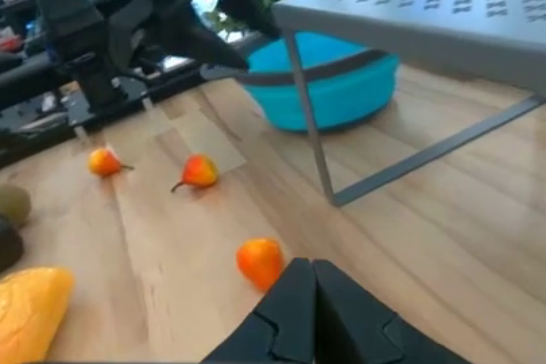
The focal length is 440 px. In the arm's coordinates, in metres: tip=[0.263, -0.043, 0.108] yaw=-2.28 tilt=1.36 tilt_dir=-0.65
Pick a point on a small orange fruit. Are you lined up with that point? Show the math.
Small orange fruit: at (259, 258)
Going straight down, the gripper lands: below the image
Error right in the image ≈ -0.050 m
Error up in the image ≈ 0.132 m
Image right, in the arm's axes = (cos(yaw), sin(yaw)) = (cos(-2.28), sin(-2.28)) = (-0.651, -0.759)
Image up, in the arm's axes = (-sin(yaw), cos(yaw)) = (0.759, -0.651)
Move = error right × image right + error up × image up = -0.050 × (-0.651, -0.759) + 0.132 × (0.759, -0.651) = (0.133, -0.048) m
New position = tip + move = (0.263, -0.043) + (0.133, -0.048) = (0.396, -0.091) m
Distance to move = √(0.133² + (-0.048)²) = 0.141 m
Lined up (within 0.02 m)? 0.141 ≥ 0.02, so no
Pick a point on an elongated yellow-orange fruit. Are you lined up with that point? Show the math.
Elongated yellow-orange fruit: at (2, 333)
Going straight down, the gripper lands: below the image
Error right in the image ≈ -0.202 m
Error up in the image ≈ 0.091 m
Image right, in the arm's axes = (cos(yaw), sin(yaw)) = (cos(-2.28), sin(-2.28)) = (-0.651, -0.759)
Image up, in the arm's axes = (-sin(yaw), cos(yaw)) = (0.759, -0.651)
Move = error right × image right + error up × image up = -0.202 × (-0.651, -0.759) + 0.091 × (0.759, -0.651) = (0.201, 0.094) m
New position = tip + move = (0.263, -0.043) + (0.201, 0.094) = (0.464, 0.051) m
Distance to move = √(0.201² + 0.094²) = 0.222 m
Lined up (within 0.02 m)? 0.222 ≥ 0.02, so no
